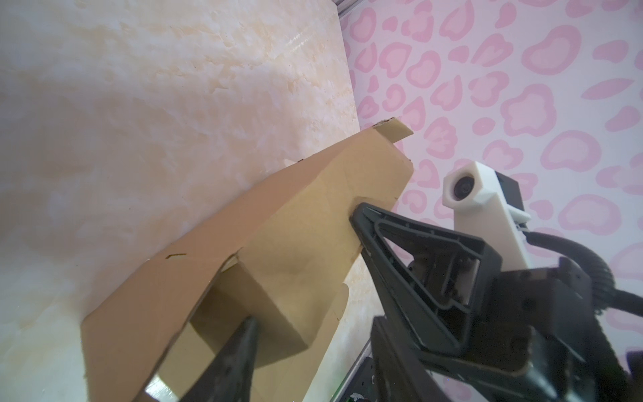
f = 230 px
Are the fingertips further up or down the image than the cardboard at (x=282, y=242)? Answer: Down
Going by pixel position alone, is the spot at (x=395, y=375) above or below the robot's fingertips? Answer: Below
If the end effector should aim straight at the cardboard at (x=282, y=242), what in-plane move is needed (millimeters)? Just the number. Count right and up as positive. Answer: (-13, 28)
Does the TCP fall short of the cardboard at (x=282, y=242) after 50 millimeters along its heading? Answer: No
